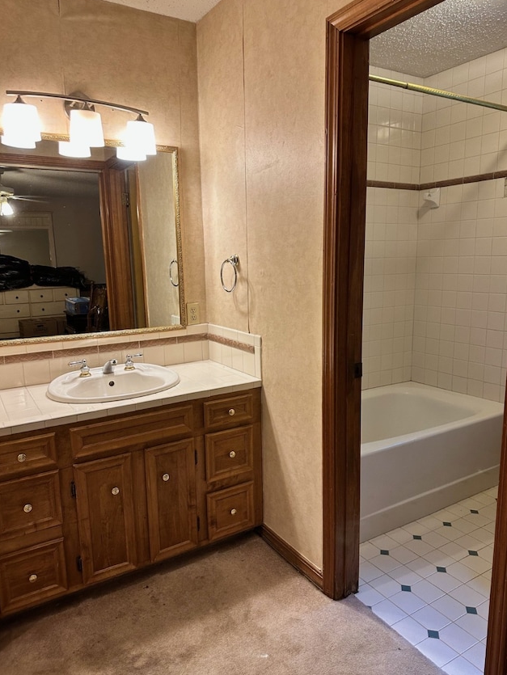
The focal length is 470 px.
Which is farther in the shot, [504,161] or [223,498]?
[504,161]

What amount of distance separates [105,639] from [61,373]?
1.15 meters

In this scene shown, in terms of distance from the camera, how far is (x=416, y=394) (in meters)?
3.30

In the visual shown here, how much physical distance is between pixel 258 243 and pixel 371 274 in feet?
4.29

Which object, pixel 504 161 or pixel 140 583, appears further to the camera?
pixel 504 161

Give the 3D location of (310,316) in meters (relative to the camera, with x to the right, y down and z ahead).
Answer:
(0.23, -0.08, 1.88)

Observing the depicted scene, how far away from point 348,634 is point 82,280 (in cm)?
188

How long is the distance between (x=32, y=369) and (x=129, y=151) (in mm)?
1135

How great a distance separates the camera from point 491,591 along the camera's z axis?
51.5 inches

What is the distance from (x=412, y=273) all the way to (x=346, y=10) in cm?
211

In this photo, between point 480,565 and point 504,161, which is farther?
point 504,161

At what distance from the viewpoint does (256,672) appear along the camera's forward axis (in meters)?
1.59

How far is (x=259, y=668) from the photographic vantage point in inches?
63.2

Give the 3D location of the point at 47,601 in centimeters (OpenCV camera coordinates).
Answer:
(-81, 104, 184)

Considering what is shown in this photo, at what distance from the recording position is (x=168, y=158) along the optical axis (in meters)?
2.43

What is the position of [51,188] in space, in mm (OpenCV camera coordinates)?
(-925, -680, 2150)

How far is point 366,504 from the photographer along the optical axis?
2.32m

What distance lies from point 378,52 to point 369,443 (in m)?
2.21

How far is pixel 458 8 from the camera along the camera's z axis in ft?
7.15

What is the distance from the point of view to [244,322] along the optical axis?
232 cm

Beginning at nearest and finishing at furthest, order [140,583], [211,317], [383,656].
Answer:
[383,656], [140,583], [211,317]

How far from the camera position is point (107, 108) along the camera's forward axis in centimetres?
223

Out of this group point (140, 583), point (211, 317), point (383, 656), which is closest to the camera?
point (383, 656)
